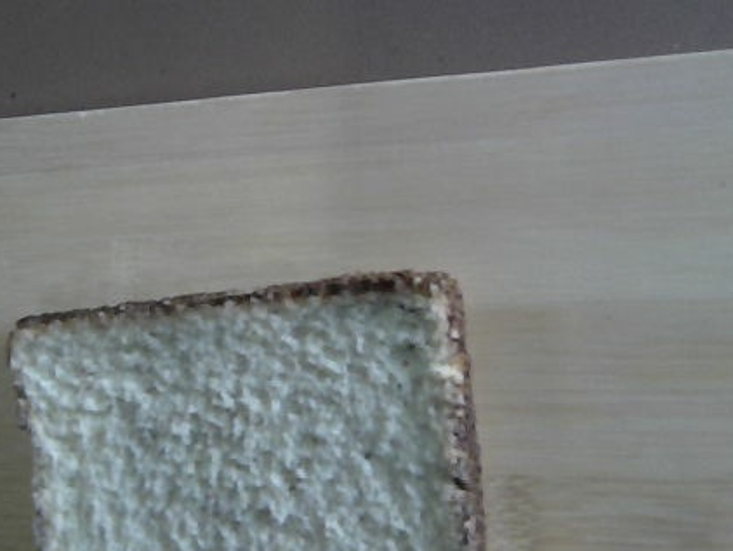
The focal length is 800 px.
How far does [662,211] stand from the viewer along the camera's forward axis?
181 millimetres

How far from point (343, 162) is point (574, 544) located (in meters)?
0.103

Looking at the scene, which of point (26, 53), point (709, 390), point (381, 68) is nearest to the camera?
point (709, 390)

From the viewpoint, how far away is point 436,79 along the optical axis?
19.4 centimetres

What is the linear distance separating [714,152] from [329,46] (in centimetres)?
9.7

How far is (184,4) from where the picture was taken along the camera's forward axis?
217mm

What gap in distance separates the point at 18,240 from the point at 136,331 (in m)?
0.052

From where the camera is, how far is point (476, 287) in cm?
18.9

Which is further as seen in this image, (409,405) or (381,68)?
(381,68)

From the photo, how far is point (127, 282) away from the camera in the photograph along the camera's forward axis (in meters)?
0.209

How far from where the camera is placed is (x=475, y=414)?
7.41 inches

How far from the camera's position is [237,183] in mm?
203

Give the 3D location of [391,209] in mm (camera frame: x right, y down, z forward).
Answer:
(6, -16, 194)

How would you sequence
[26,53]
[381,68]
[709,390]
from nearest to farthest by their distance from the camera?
[709,390], [381,68], [26,53]

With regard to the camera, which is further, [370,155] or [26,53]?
[26,53]

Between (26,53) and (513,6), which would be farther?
(26,53)

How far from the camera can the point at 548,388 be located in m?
0.185

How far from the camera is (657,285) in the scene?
18.1 cm

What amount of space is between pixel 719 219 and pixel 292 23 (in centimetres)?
11.6

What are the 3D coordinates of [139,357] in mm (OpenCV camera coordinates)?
(-54, 20, 192)

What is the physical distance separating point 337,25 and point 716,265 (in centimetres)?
10.9

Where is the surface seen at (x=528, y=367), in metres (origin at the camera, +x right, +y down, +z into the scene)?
(0.037, 0.021, 0.186)

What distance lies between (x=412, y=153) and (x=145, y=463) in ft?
0.321
